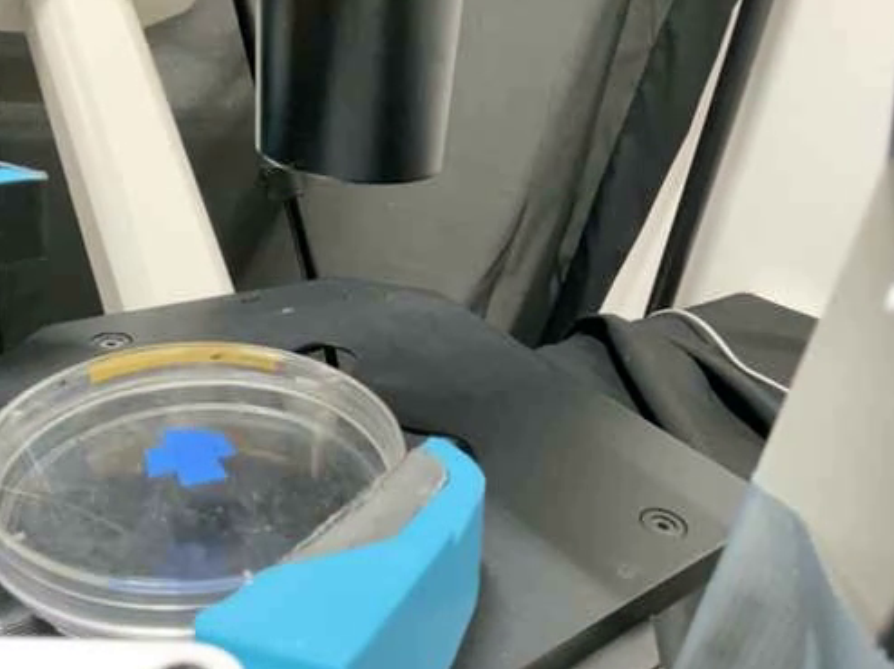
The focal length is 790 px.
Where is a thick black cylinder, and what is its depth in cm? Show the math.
Pixel: (359, 65)
Opposite edges: (250, 70), (453, 70)
Span in pixels = 453 - 250 = 203 px
True span: about 4.7 cm
Depth = focal length * true span / span in pixels = 790 * 4.7 / 203 = 18.3 cm
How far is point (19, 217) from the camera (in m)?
0.23
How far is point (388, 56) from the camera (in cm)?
17.1
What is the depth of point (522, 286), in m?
1.06
